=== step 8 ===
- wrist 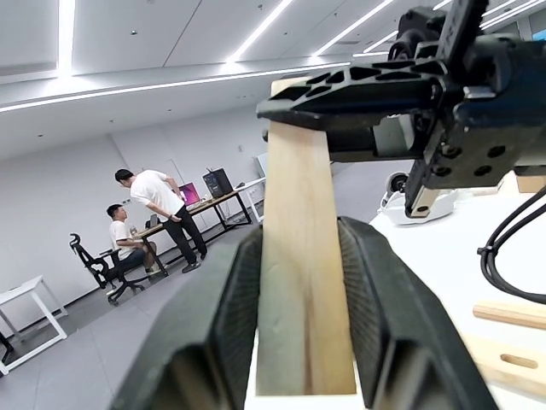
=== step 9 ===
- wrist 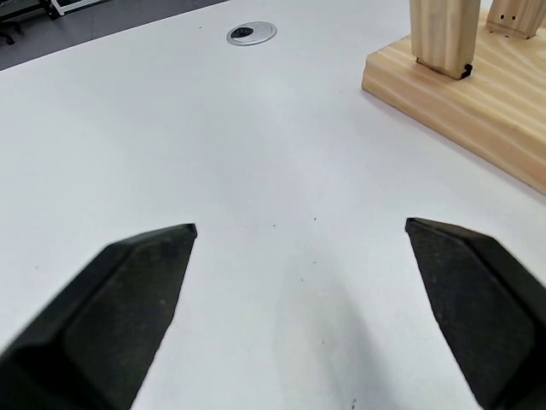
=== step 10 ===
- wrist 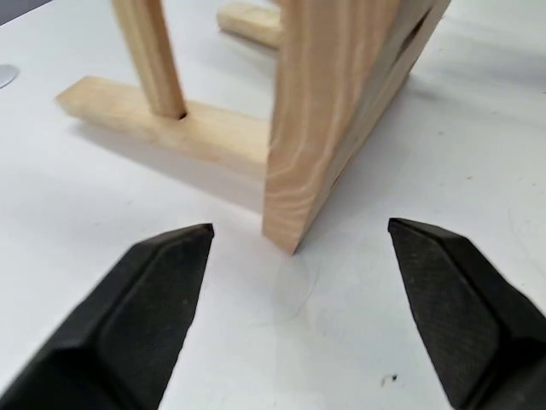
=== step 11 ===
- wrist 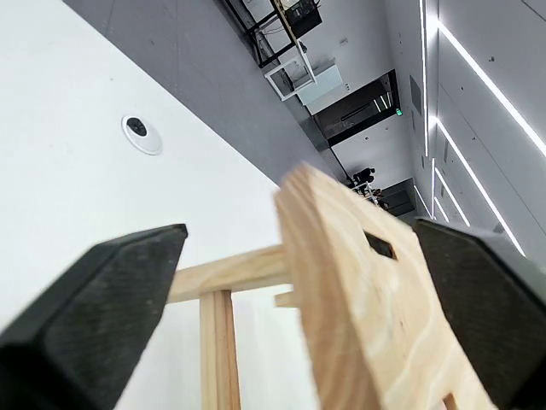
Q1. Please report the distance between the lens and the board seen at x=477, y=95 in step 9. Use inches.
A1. 7.1

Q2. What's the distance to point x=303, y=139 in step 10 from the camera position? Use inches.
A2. 4.1

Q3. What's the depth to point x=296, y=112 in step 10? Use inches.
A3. 3.8

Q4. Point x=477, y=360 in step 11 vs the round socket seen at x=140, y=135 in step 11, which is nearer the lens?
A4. point x=477, y=360 in step 11

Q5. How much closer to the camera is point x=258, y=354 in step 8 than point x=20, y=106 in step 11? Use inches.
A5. 6.6

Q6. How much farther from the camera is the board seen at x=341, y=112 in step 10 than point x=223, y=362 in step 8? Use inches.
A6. 1.2

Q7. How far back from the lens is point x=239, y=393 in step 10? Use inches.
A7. 5.1

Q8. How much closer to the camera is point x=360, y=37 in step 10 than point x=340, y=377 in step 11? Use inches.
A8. 1.4

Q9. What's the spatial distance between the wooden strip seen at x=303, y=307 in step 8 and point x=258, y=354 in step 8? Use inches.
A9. 0.7

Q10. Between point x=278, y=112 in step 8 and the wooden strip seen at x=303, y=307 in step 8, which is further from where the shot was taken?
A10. point x=278, y=112 in step 8

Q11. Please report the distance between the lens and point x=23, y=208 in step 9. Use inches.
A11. 7.7

